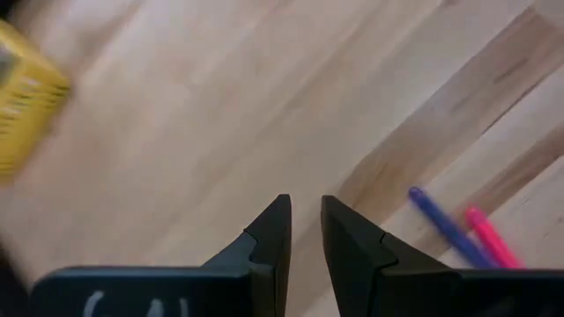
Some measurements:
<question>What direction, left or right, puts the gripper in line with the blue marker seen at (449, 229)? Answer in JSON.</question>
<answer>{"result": "right"}</answer>
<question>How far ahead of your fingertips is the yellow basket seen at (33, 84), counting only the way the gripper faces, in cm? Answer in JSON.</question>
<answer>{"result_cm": 13.2}</answer>
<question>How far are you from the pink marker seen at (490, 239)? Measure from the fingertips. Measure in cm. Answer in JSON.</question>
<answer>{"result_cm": 16.0}</answer>
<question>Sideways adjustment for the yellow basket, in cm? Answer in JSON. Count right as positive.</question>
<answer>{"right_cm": -20.7}</answer>
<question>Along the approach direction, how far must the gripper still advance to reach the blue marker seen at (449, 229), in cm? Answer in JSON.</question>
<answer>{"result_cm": 7.6}</answer>
